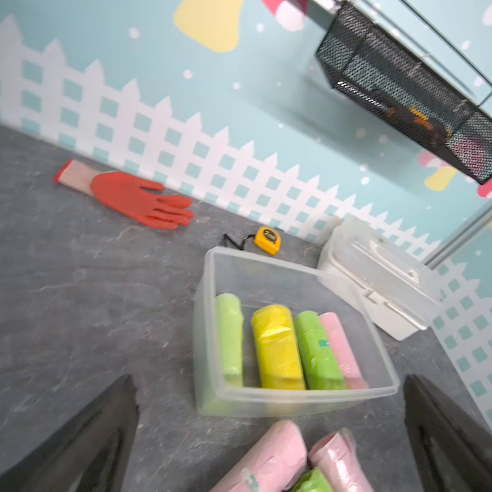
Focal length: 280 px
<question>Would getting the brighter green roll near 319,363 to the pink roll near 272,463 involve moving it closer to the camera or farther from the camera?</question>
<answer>closer</answer>
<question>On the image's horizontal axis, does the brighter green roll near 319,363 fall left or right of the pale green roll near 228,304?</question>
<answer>right</answer>
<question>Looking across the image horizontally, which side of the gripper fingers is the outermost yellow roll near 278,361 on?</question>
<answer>right</answer>
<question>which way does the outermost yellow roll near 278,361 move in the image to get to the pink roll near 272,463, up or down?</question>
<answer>down</answer>
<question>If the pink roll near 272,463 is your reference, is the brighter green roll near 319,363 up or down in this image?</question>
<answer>up</answer>
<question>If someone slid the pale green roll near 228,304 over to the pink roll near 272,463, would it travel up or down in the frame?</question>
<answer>down</answer>
